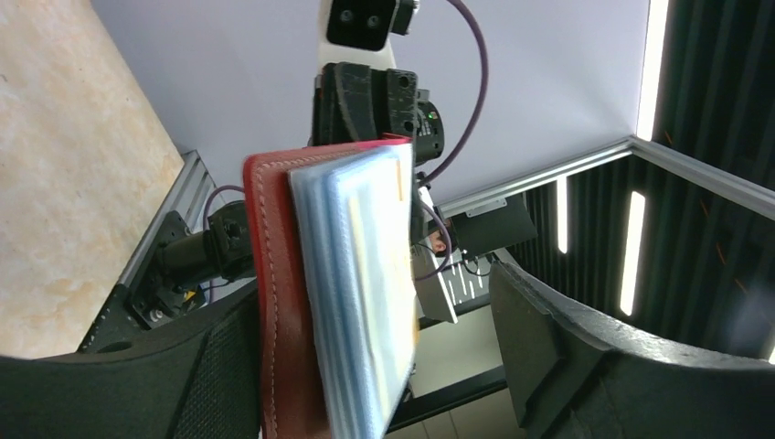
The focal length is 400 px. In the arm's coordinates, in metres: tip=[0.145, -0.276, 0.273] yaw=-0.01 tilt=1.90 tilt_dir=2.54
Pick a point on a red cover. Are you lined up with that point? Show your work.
Red cover: at (294, 420)
Going straight down, the gripper lands: left of the picture
Offset right in the picture ≈ 0.025 m
Offset up in the picture ≈ -0.048 m
Picture right, in the arm's axes = (cos(yaw), sin(yaw)) = (cos(-0.01), sin(-0.01)) = (1.000, -0.010)
Picture up, in the arm's axes = (-sin(yaw), cos(yaw)) = (0.010, 1.000)
Move = offset right × picture right + offset up × picture up = 0.025 × (1.000, -0.010) + (-0.048) × (0.010, 1.000) = (0.025, -0.048) m
Goal = tip + move = (0.145, -0.276) + (0.025, -0.048) = (0.170, -0.324) m
Length of the move = √(0.025² + (-0.048)²) = 0.054 m
Lined up (within 0.02 m)? 0.054 ≥ 0.02, so no
